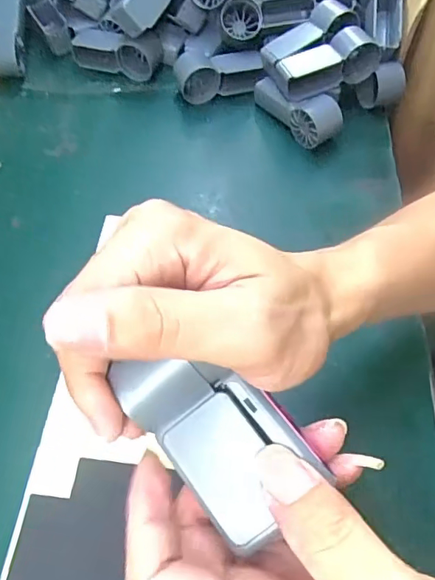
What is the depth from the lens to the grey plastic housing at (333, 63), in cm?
46.7
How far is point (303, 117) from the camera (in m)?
0.460
